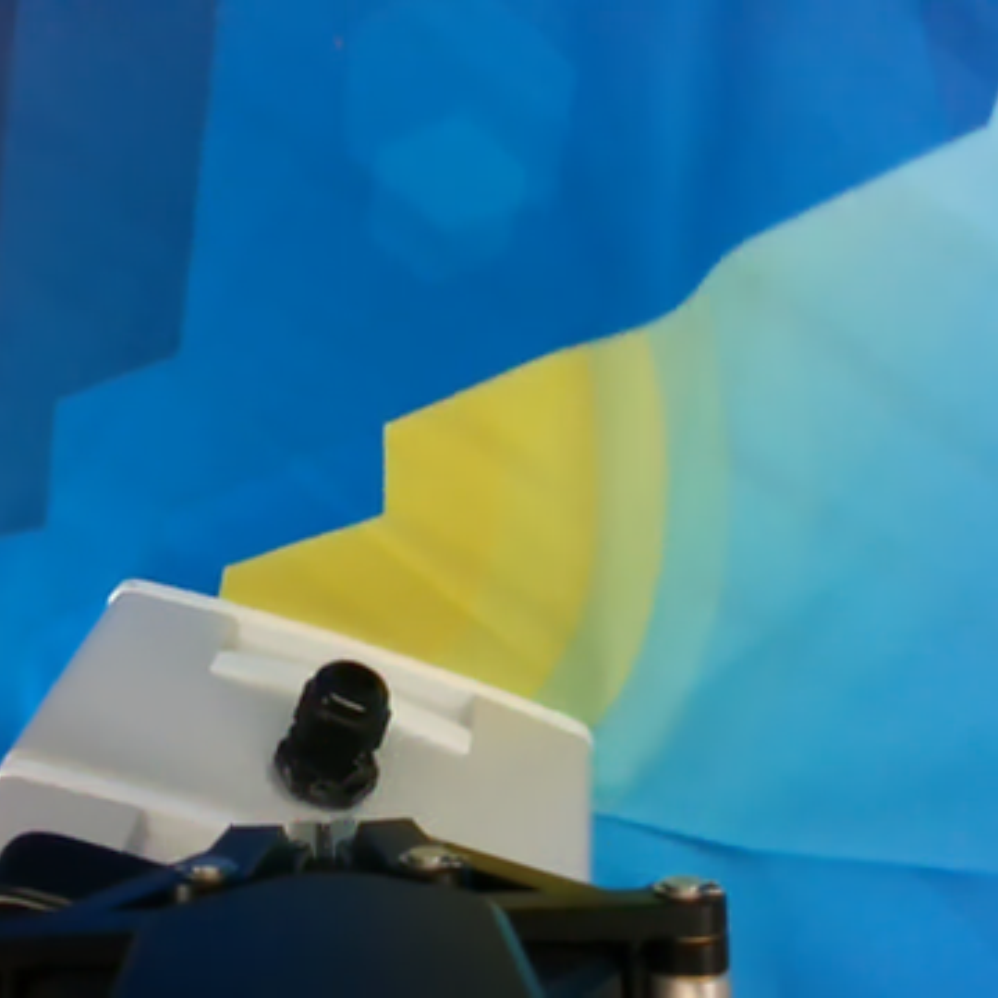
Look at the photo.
Input: Does a 1.2 cm opening suffice to grasp the shiny black knob across its width?
A) Yes
B) No
Output: B
Input: Can you tell how far the shiny black knob is from the camera?
A) 35 cm
B) 23 cm
C) 78 cm
D) 52 cm
Output: A
